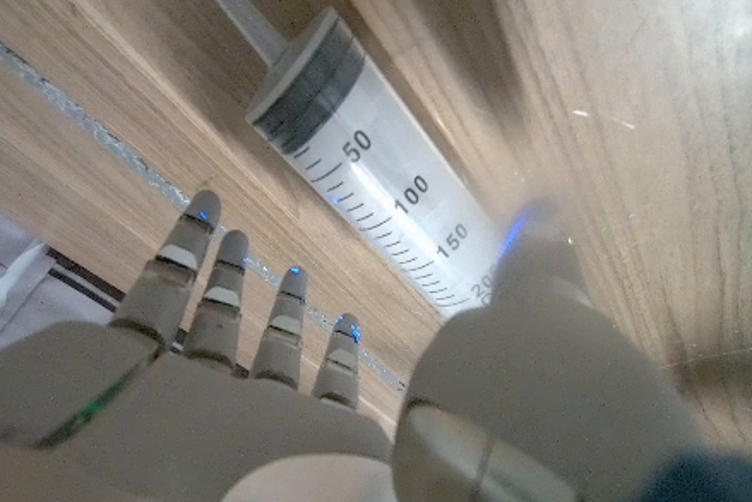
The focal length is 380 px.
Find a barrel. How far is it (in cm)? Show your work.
Pixel: (370, 173)
Edge pixels: (337, 211), (429, 138)
Span in pixels = √((429 - 337)² + (211 - 138)²) = 117 px
Physical span ≈ 4.4 cm
Depth = focal length · physical span / span in pixels = 380 · 4.4 / 117 = 14.3 cm
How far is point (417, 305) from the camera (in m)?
0.30
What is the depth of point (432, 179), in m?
0.15
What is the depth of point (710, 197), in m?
0.16
